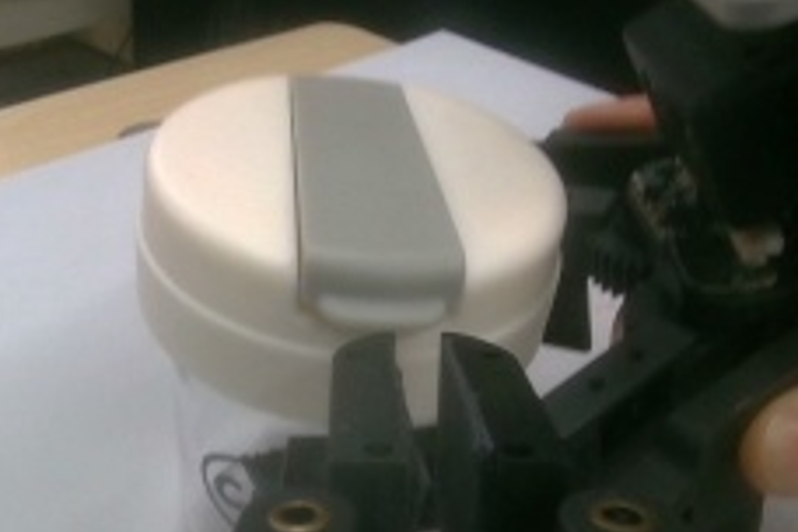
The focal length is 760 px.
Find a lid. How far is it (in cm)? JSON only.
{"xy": [355, 222], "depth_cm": 11.3}
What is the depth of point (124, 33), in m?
2.065
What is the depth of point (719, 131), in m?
0.117
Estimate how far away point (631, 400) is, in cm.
12.9
